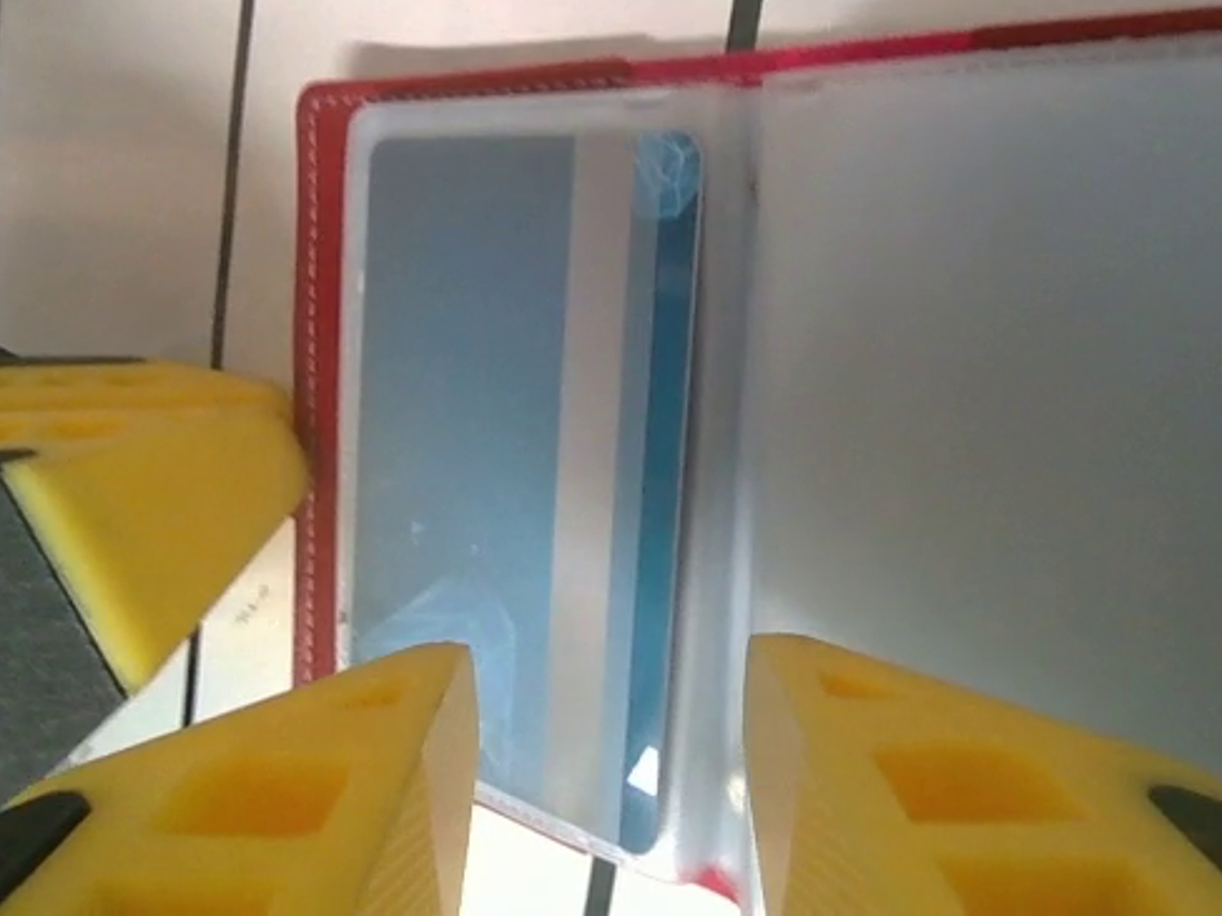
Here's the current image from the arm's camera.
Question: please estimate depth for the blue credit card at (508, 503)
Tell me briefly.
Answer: Looks like 12.7 centimetres.

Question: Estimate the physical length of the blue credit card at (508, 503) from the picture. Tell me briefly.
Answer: Approximately 8.5 centimetres.

